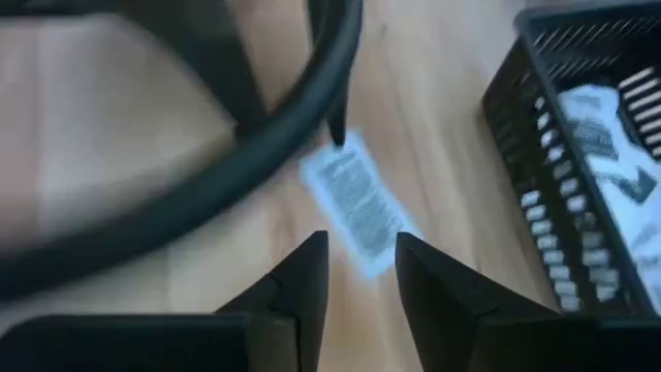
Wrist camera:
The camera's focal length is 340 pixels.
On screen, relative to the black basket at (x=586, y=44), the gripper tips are lower.
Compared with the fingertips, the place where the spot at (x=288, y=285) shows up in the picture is lower.
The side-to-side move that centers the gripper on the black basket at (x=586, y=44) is 11.4 centimeters to the right.
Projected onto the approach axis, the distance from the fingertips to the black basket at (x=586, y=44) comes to 8.0 centimeters.
